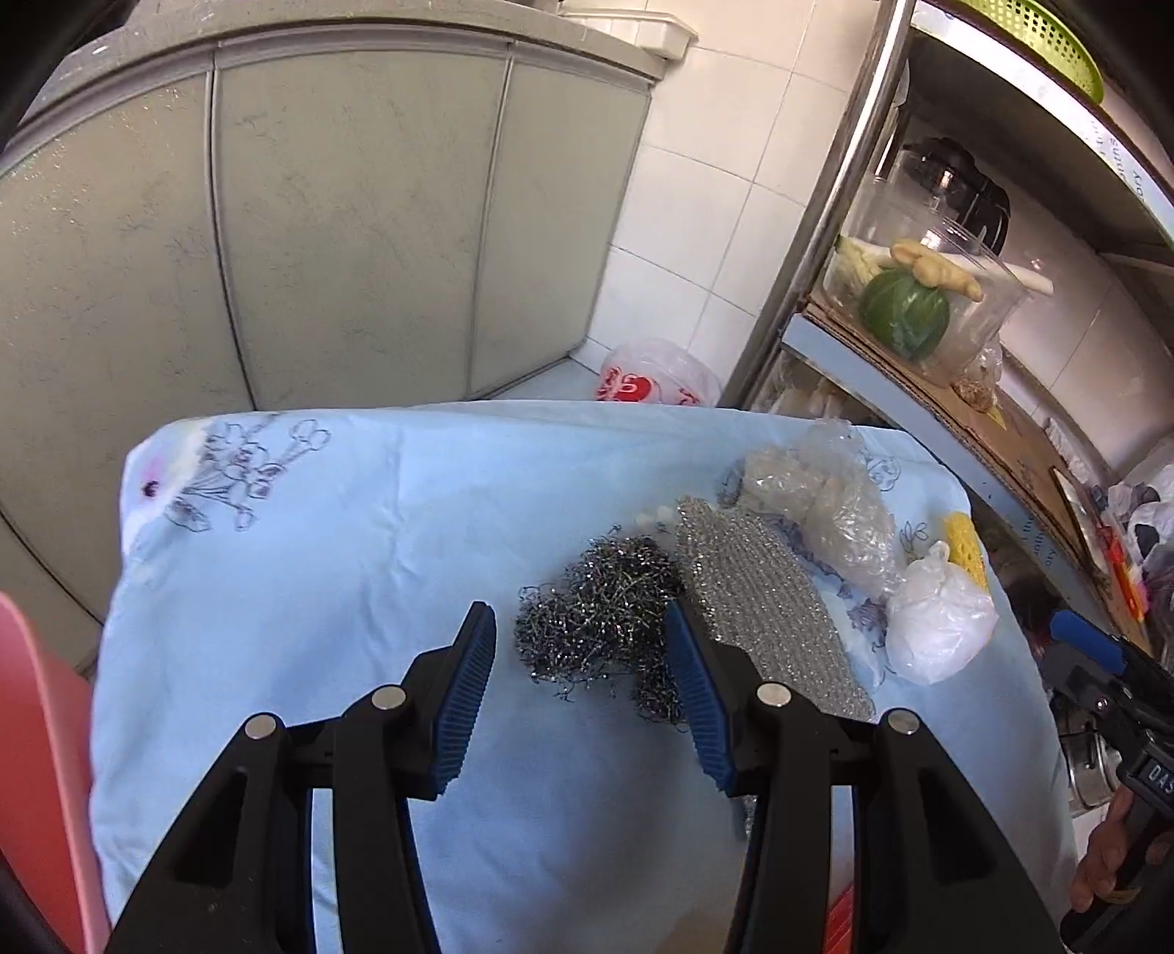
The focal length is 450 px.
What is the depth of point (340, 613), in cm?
14.1
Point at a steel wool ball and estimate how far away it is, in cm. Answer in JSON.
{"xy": [595, 624], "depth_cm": 12.8}
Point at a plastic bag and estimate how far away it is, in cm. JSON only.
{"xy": [654, 375], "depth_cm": 80.5}
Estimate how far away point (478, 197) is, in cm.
54.2
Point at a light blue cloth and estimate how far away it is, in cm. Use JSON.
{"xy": [353, 558], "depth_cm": 15.5}
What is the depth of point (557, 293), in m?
0.862
